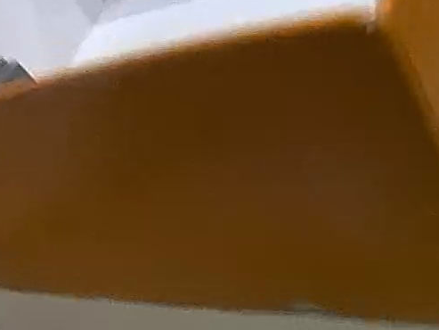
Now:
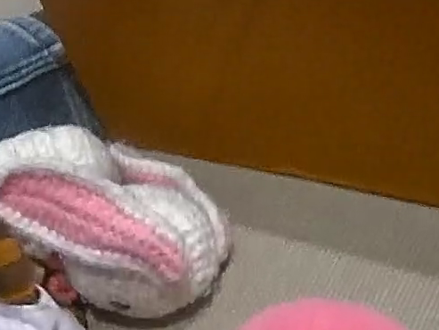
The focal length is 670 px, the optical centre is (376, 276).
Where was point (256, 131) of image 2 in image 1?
[37, 266]
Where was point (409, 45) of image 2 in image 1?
[74, 182]
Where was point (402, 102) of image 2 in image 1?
[112, 229]
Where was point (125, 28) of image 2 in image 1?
out of view
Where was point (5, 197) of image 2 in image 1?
out of view
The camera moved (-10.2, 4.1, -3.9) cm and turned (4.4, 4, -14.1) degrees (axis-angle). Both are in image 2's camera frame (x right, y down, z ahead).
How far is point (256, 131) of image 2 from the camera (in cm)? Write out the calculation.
Same point in image 1: (37, 266)
Lens distortion: too large to triangulate
Depth ≈ 28.0 cm
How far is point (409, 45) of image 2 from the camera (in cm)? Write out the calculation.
Same point in image 1: (74, 182)
Lens distortion: too large to triangulate
Depth ≈ 21.2 cm
